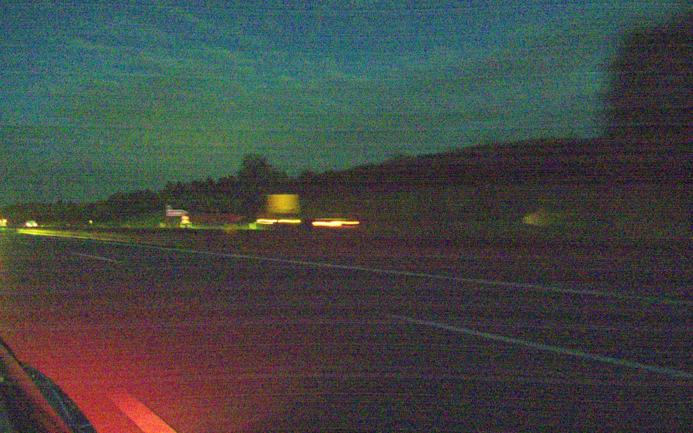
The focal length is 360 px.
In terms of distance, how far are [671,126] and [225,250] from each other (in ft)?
106

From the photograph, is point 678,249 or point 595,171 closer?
point 678,249

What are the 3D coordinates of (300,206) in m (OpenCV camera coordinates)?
(-3.54, -0.75, 31.59)

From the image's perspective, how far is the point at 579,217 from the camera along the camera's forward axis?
90.2ft

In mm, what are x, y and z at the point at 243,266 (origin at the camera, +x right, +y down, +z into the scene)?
(-3119, 1595, 11536)

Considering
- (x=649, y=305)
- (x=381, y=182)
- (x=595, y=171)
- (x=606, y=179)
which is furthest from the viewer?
(x=381, y=182)

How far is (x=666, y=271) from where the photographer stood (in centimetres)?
699

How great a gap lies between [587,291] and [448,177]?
3964 cm

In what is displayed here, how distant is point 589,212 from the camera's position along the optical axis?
27.6m

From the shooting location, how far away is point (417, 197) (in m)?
41.1

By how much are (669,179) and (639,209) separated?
14.0 feet

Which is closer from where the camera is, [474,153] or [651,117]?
[651,117]

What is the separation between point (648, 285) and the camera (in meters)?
7.03

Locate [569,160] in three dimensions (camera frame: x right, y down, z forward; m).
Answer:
(22.82, -5.36, 36.07)

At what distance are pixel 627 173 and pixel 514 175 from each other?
34.9ft

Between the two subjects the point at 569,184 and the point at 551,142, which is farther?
the point at 551,142

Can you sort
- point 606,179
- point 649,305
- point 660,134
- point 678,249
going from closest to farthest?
point 649,305 → point 678,249 → point 660,134 → point 606,179

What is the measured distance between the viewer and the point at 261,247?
1554cm

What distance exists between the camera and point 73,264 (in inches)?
512

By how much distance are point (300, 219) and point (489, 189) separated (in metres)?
19.6

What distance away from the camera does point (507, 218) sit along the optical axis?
3092 centimetres

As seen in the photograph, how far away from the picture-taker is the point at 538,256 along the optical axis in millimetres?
8504

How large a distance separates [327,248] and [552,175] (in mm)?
31193
